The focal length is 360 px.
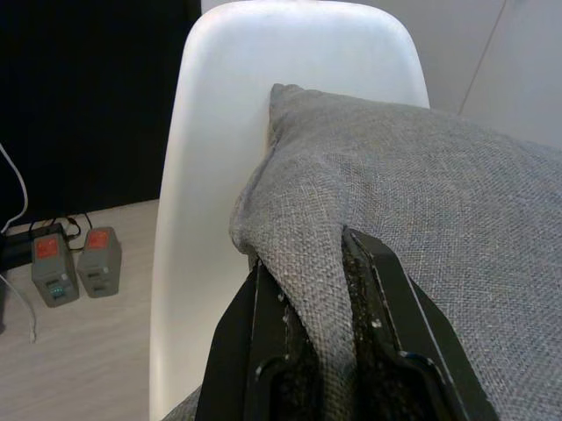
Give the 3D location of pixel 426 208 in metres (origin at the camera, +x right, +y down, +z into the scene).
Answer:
(0.049, 0.000, 0.122)

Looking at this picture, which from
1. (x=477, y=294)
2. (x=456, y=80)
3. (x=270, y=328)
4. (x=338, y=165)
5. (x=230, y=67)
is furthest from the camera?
(x=456, y=80)

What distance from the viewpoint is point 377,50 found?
39.0cm

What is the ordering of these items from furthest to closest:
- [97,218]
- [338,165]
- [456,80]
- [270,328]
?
[97,218], [456,80], [338,165], [270,328]

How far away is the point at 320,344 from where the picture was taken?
0.064 meters

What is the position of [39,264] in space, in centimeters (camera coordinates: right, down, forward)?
(-60.4, 13.7, 88.7)

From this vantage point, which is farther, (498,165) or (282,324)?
(498,165)

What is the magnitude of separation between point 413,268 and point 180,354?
0.376 m

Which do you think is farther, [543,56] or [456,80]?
[456,80]

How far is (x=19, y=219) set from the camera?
1.016 metres

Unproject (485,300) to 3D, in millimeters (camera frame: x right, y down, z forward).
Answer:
(54, 25, 97)

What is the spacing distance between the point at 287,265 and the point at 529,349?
6.4 centimetres

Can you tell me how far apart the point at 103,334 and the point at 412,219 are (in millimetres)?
940

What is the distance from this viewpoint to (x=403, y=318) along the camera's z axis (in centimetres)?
6.2

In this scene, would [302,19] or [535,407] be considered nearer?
[535,407]

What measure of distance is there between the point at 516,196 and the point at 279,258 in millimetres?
101

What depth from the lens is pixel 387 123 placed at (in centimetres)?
18.9

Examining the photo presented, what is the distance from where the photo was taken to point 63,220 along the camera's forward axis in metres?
1.085

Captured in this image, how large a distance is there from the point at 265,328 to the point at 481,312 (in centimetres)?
6.3

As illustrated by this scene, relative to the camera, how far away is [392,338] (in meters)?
0.060

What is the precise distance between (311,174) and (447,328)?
0.060 metres

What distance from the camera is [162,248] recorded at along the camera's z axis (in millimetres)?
375

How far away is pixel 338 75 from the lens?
0.390 metres
